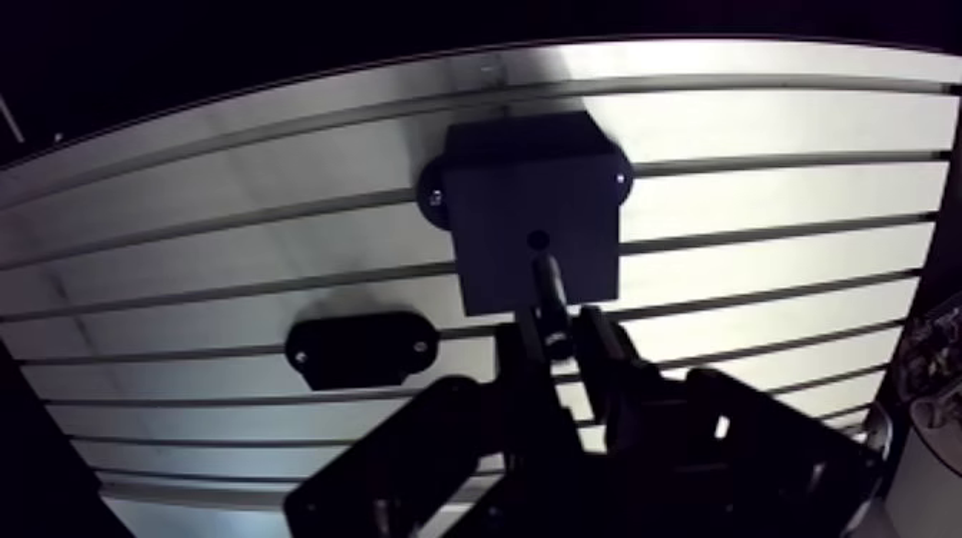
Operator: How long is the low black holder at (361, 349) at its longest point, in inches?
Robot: 4.0in
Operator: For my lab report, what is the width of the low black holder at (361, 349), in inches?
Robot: 1.8in
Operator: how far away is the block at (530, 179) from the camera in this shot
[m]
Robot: 0.224m
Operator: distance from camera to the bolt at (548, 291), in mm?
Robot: 188mm
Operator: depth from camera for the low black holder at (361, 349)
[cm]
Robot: 34.6cm
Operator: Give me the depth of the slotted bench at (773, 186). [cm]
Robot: 29.4cm
